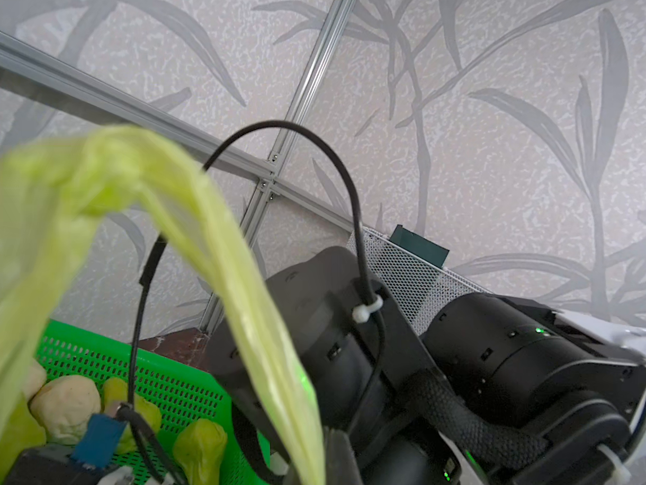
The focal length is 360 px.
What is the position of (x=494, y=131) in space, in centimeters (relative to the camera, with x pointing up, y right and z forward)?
(19.9, 33.0, 69.0)

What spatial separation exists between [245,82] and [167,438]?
0.579 m

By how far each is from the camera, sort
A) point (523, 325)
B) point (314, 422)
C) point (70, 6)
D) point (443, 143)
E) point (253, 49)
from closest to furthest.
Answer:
point (314, 422) < point (523, 325) < point (70, 6) < point (253, 49) < point (443, 143)

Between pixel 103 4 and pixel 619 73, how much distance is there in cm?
80.2

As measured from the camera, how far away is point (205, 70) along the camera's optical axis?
0.599 metres

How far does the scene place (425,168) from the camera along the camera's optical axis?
734mm

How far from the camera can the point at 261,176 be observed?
0.792 m

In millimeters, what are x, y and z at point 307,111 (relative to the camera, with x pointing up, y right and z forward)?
(282, -36, 829)

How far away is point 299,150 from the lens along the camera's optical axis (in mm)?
841

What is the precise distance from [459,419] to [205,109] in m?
0.624

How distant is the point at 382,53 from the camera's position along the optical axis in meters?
0.782

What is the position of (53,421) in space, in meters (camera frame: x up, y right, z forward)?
(-0.194, -0.311, 0.407)

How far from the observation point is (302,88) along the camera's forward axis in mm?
812

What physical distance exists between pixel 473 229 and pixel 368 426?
24.81 inches

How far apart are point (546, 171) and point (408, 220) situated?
0.847 feet

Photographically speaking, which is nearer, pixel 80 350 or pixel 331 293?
pixel 331 293

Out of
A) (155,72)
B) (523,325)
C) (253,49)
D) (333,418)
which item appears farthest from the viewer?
(253,49)

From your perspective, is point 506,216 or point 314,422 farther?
point 506,216

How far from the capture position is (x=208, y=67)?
0.601 m

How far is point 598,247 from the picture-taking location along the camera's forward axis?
0.615m

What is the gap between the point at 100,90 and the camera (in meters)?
0.441

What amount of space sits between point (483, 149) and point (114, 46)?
0.629 m

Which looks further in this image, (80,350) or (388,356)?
(80,350)
